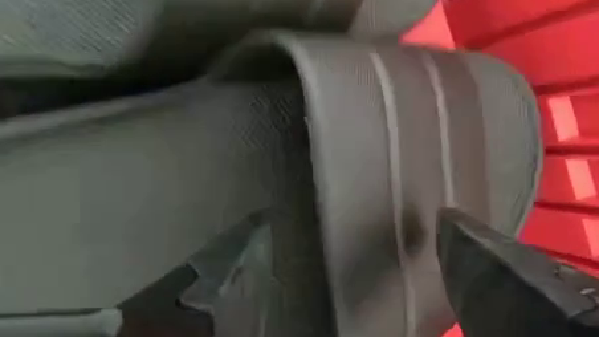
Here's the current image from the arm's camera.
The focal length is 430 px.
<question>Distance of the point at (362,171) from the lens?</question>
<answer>Around 4.3 inches.</answer>
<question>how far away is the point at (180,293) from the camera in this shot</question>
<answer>Around 2.6 inches.</answer>
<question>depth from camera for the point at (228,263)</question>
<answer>Around 2.9 inches.</answer>
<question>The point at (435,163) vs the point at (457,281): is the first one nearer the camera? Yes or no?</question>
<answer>No.</answer>
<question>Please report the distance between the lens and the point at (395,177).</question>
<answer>Around 4.5 inches.</answer>
